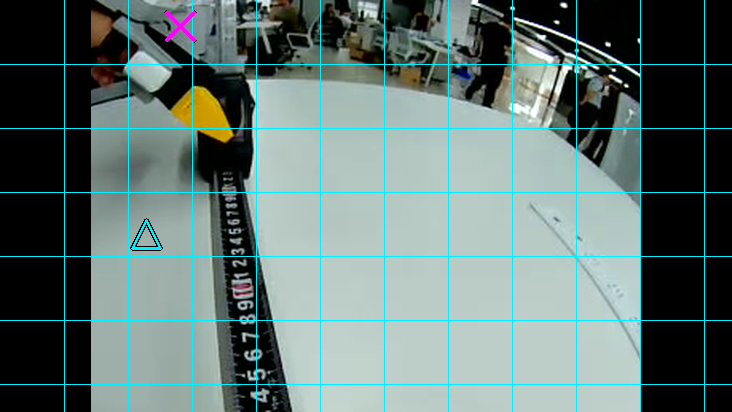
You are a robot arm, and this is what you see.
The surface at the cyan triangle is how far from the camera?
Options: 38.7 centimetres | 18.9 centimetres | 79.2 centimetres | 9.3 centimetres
18.9 centimetres
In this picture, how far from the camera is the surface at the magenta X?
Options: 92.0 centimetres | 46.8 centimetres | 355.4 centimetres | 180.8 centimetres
92.0 centimetres
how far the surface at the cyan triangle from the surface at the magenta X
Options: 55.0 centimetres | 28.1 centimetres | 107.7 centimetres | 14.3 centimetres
107.7 centimetres
